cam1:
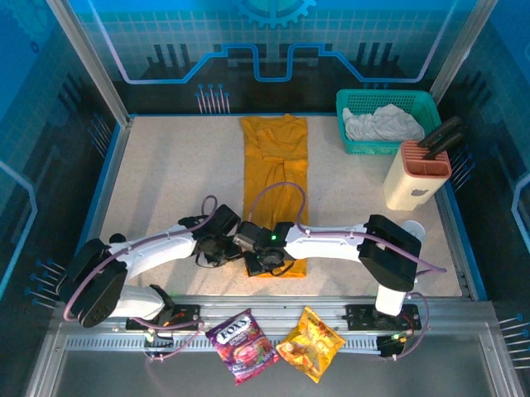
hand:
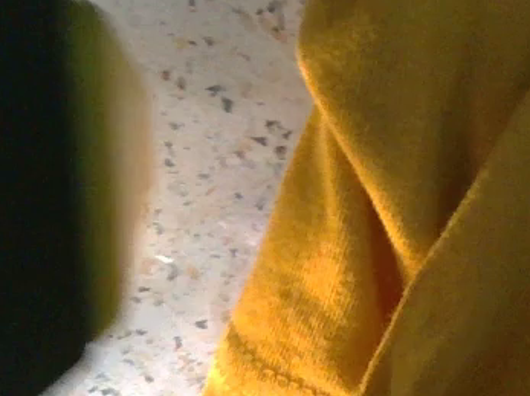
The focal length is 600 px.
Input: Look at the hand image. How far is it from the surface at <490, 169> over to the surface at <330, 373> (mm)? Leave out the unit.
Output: 39
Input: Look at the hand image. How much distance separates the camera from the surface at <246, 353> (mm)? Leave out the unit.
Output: 99
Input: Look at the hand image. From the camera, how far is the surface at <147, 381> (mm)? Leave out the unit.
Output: 135
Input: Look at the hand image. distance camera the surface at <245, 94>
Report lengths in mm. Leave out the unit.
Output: 111
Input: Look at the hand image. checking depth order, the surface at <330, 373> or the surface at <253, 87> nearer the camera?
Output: surface at <330, 373>
